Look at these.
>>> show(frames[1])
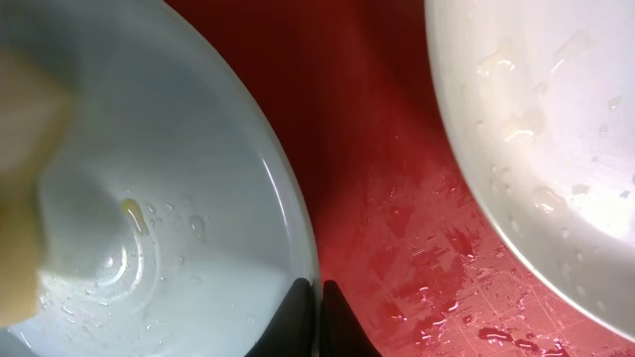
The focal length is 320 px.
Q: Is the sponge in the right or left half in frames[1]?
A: left
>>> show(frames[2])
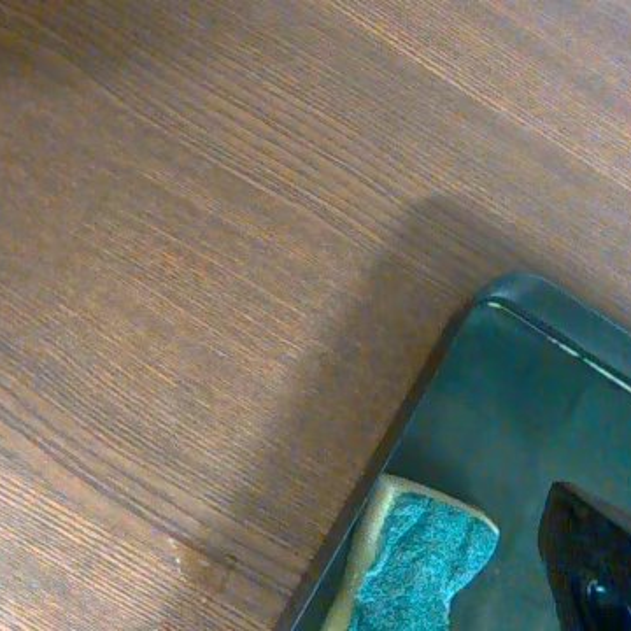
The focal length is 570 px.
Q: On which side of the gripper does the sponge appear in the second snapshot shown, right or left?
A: right
